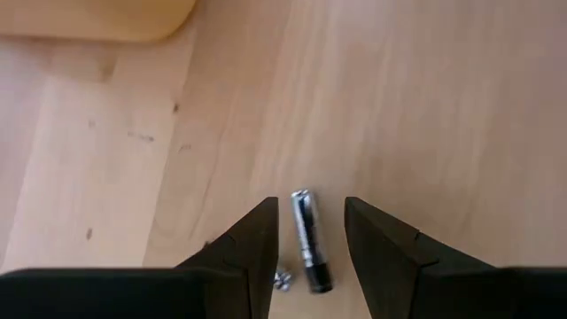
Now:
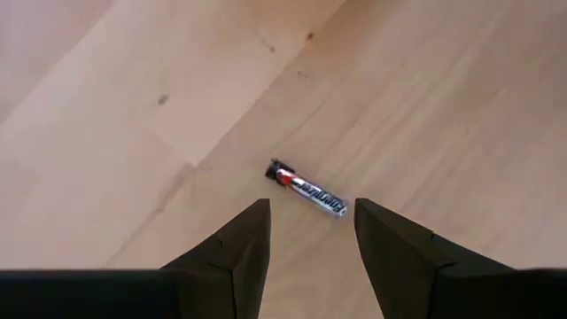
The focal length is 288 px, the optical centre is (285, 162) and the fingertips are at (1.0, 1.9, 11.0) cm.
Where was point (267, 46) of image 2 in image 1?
[145, 138]
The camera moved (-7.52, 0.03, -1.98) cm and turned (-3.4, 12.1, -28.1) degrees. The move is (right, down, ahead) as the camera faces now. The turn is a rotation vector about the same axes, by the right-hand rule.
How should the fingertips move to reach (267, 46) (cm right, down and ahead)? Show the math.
Match in image 1: (145, 138)
Lens distortion: small
Without the rotation = (145, 138) rotated by (3.4, -12.1, 28.1) degrees = (98, 28)
Parallax in x = 98 - 267 = -169 px
Pixels from centre = 98 - 285 = -187 px
Depth = (focal length * move right - pixels from centre * move ahead) / parallax = (288 * (-7.52) - (-187) * (-1.98)) / (-169) = (-2165.76 - 370.26) / (-169) = -2536.02 / (-169) = 15.0 cm
Right of the camera = (x - centre x) * depth / focal length = (267 - 285) * 15.0 / 288 = -0.9 cm
Down from the camera = (y - centre y) * depth / focal length = (46 - 162) * 15.0 / 288 = -6.0 cm
From the fingertips = (right, down, depth) - fingertips = (-0.9, -6.0, 15.0) - (1.0, 1.9, 11.0) = (-1.9, -7.9, 4.0) cm
Between the fingers? no
